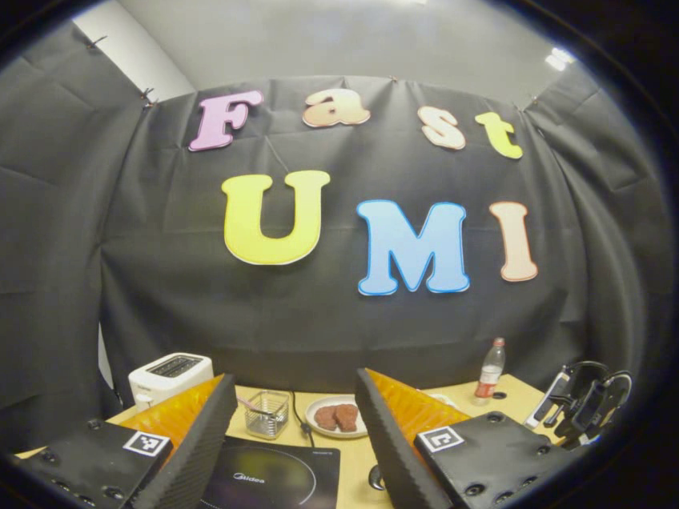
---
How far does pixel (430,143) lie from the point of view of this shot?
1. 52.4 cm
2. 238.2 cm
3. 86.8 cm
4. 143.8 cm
3
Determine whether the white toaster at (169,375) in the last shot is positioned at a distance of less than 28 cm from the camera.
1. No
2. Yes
1
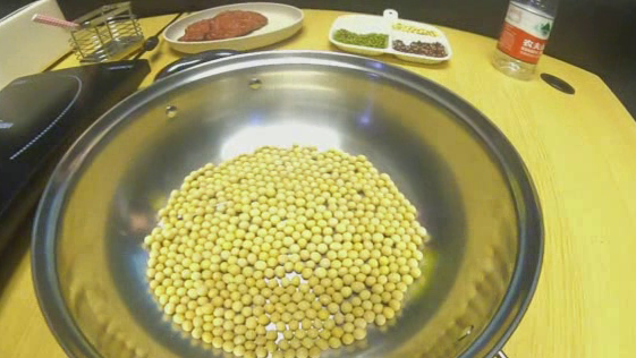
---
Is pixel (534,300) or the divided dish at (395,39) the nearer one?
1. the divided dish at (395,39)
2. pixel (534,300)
2
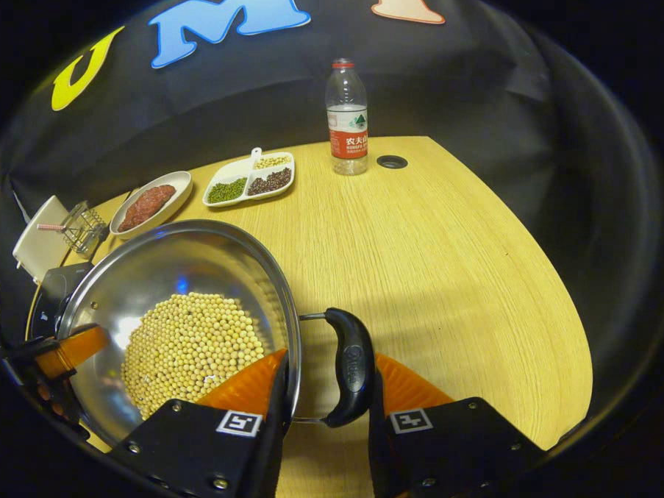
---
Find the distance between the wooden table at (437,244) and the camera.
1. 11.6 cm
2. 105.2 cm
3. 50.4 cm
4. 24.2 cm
4
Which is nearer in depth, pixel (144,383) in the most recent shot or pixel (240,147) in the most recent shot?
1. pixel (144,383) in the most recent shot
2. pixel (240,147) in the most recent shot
1
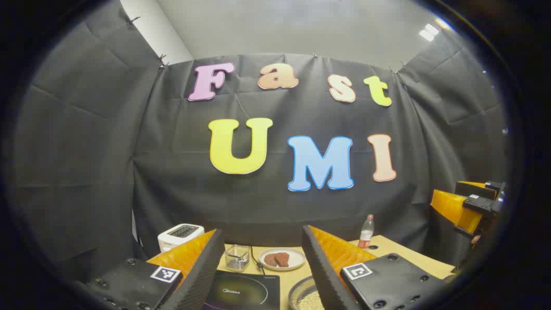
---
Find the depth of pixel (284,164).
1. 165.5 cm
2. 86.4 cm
2
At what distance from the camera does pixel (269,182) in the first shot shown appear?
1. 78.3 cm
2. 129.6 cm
1
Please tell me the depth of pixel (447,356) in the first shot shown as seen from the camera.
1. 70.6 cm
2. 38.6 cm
1
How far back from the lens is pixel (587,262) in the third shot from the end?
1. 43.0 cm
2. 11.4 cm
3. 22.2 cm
3
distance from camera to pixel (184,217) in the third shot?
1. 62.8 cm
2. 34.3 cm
2
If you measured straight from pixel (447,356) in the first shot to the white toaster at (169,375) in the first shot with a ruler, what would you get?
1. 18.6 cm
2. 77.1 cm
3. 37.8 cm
2
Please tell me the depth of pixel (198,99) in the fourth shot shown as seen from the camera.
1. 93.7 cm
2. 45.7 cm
1
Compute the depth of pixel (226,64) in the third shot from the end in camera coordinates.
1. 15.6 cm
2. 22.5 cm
2
